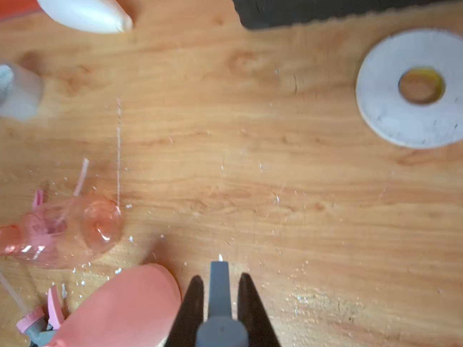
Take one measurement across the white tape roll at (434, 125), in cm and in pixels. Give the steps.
Real size ≈ 12.4 cm
Edges: (426, 29), (426, 148)
Size in pixels = 148 - 29 = 119 px
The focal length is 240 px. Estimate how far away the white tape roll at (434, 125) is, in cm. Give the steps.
Depth = focal length × real size / size in pixels = 240 × 12.4 / 119 = 25.0 cm
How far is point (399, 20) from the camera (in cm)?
28.3
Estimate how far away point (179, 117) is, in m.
0.353
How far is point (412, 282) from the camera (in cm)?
23.9
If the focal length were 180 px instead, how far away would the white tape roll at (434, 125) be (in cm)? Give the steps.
Depth = focal length × real size / size in pixels = 180 × 12.4 / 119 = 18.8 cm
